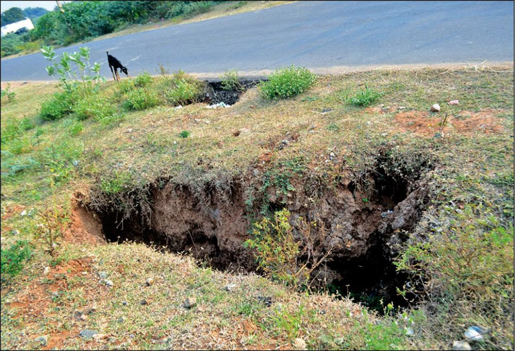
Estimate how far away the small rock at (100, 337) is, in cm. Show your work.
Edge pixels: (92, 338), (109, 335)
True span ≈ 10.7 cm
Span in the image = √((109 − 92)² + (338 − 335)²) = 17 px
Focal length ≈ 330 px
Depth = focal length × true span / span in the image = 330 × 10.7 / 17 = 207.7 cm
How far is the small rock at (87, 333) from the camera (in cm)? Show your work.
Edge pixels: (79, 332), (97, 333)
True span ≈ 11.8 cm
Span in the image = √((97 − 79)² + (333 − 332)²) = 18 px
Depth = focal length × true span / span in the image = 330 × 11.8 / 18 = 216.3 cm
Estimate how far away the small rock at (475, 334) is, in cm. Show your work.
Edge pixels: (464, 332), (487, 333)
True span ≈ 13.3 cm
Span in the image = √((487 − 464)² + (333 − 332)²) = 23 px
Depth = focal length × true span / span in the image = 330 × 13.3 / 23 = 190.8 cm
